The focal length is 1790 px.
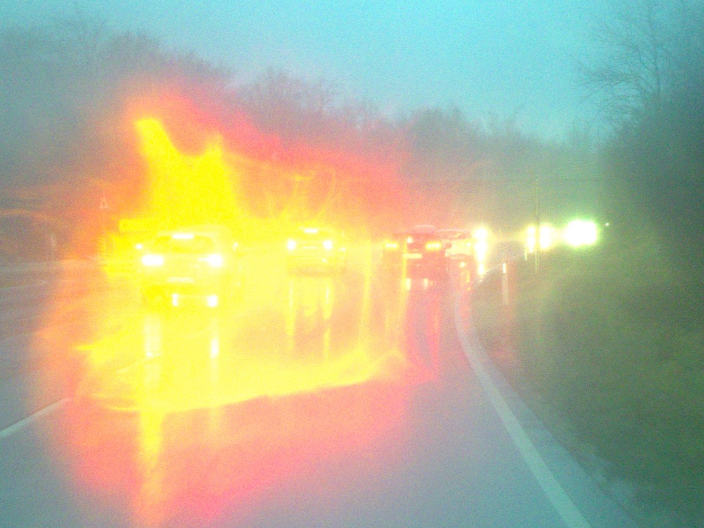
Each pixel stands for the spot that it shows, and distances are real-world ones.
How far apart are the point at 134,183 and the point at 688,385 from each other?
58.5m

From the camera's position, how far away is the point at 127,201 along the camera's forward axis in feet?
247

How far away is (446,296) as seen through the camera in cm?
4718

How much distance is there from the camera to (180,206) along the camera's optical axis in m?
75.1

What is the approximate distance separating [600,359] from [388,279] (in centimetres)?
2534

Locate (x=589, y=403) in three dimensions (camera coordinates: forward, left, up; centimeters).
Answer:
(1727, -229, -134)

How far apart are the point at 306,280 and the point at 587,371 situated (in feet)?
127

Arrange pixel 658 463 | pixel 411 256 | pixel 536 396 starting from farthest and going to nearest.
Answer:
pixel 411 256 → pixel 536 396 → pixel 658 463

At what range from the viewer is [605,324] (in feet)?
101

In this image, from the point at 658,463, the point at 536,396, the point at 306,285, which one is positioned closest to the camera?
the point at 658,463

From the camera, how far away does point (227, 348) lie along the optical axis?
35.3m

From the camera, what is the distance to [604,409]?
16.5m

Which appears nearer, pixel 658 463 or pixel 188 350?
pixel 658 463

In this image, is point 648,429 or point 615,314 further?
point 615,314

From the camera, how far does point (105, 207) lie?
7515 centimetres

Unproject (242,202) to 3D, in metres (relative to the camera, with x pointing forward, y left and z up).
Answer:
(75.34, 4.58, 2.55)

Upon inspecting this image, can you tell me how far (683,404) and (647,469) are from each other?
16.3 ft

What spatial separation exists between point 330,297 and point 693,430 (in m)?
45.3

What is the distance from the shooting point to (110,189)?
75240mm

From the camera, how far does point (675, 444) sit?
13.5 m

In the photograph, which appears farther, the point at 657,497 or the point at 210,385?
the point at 210,385

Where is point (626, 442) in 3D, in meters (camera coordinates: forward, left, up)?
(14.01, -2.15, -1.39)

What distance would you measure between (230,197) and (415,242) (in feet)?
95.3
